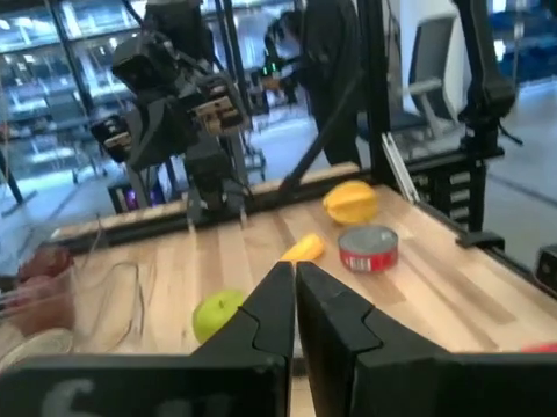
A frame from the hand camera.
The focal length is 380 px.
[request] Between the surface at [175, 189] and the surface at [62, 99], what's the distance? (Unit: cm)
[reply] 222 centimeters.
[request] Find how much deeper the surface at [527, 146] is than the surface at [373, 28] in this image. (Unit: cm)
[reply] 242 centimeters.
[request] which of the surface at [409, 300] and the surface at [62, 99] does the camera see from farther away
[reply] The surface at [62, 99].
[request] What distance is there between the surface at [409, 300] and the surface at [527, 146]? (Unit: cm)
[reply] 329 centimeters.
[request] i need the depth for the surface at [551, 225]
(Unit: cm)
[reply] 201 centimeters.
[request] Determine whether the surface at [175, 189] or the surface at [530, 231] is closer to the camera.
[reply] The surface at [530, 231].
[request] distance the surface at [551, 225] and the surface at [530, 231]
(Unit: cm)
[reply] 13 centimeters.
